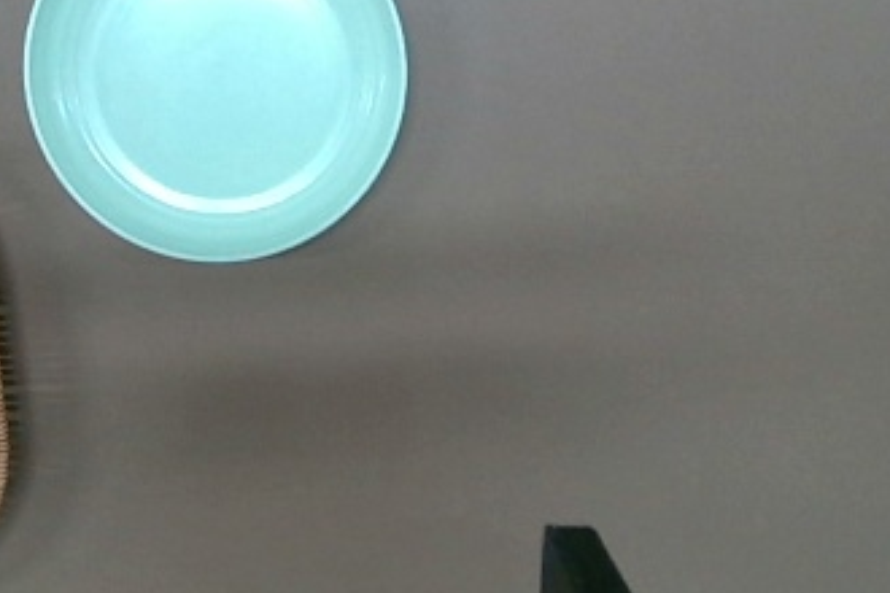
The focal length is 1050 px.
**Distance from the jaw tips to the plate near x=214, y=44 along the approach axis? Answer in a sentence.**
Looking down the gripper's axis, the fingertips are behind the plate near x=214, y=44 by 40 cm.

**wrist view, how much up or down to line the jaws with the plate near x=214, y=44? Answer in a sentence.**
In the wrist camera image, the vertical offset of the plate near x=214, y=44 from the gripper's pointing line is 8 cm up.

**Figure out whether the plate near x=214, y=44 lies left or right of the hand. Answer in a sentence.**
With the gripper as reference, the plate near x=214, y=44 sits to the left.

